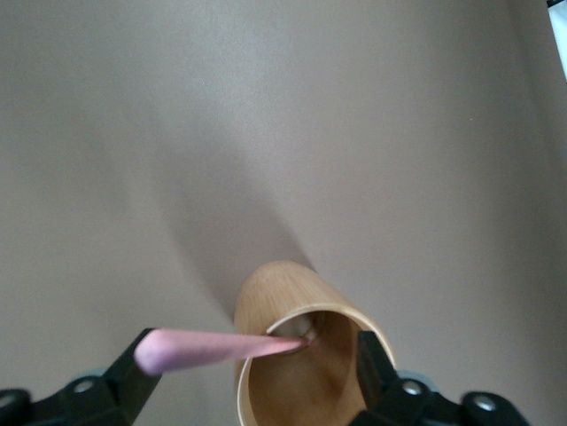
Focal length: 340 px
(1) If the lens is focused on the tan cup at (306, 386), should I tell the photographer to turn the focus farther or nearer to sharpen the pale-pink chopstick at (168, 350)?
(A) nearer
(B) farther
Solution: (A) nearer
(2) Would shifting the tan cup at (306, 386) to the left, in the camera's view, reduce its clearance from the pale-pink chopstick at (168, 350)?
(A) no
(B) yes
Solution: (B) yes
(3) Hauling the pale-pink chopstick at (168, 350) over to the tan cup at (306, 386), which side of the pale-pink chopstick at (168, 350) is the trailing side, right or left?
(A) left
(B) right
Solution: (A) left
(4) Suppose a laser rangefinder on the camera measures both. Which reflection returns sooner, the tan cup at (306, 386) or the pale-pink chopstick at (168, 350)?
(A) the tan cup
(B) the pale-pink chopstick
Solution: (B) the pale-pink chopstick
